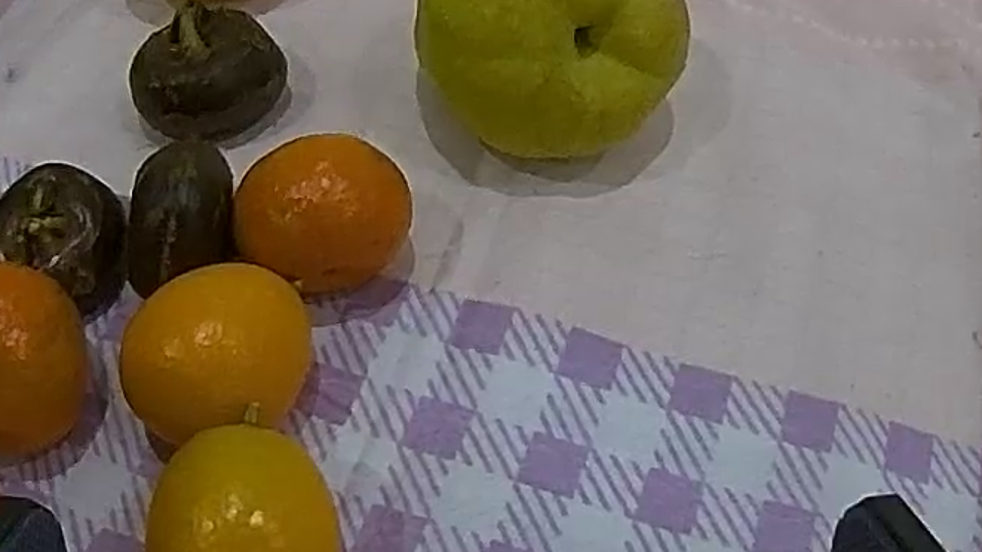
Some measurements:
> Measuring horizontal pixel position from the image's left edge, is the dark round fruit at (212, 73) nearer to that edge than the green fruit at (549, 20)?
Yes
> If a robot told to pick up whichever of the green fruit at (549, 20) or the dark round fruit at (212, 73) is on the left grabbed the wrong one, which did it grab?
The green fruit
